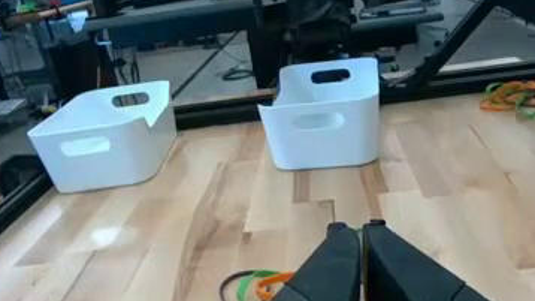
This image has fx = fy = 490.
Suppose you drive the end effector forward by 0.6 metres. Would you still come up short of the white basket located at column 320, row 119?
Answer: Nope.
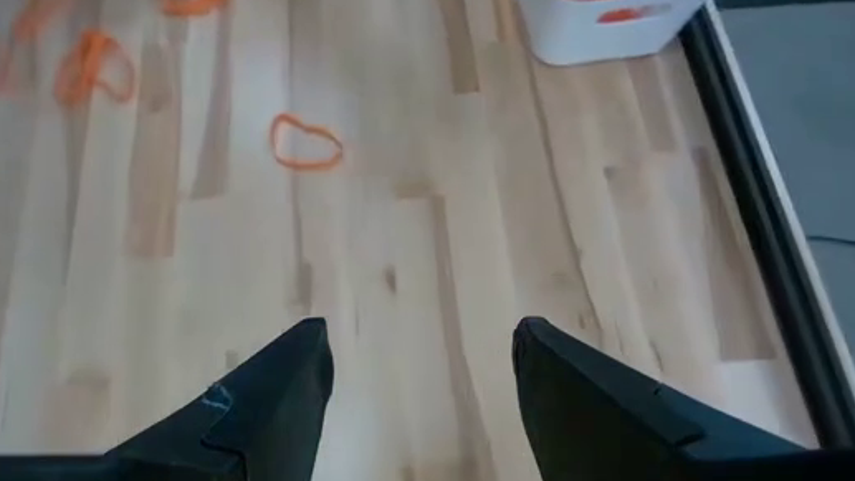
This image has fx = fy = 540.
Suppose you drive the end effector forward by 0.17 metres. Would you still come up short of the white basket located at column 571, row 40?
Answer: Yep.
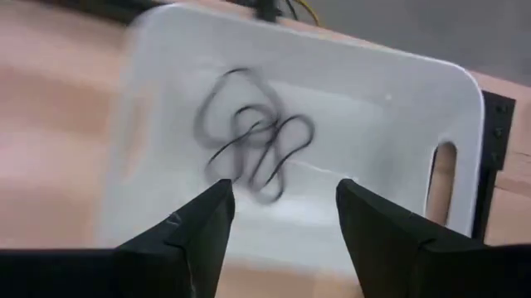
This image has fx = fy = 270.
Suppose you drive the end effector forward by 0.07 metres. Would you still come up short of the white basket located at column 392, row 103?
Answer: Yep.
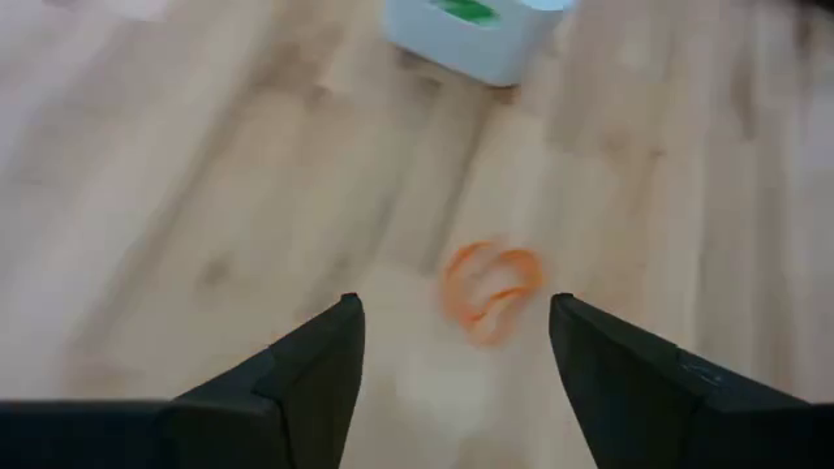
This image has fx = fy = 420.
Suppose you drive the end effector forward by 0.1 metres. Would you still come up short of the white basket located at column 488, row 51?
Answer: Yep.
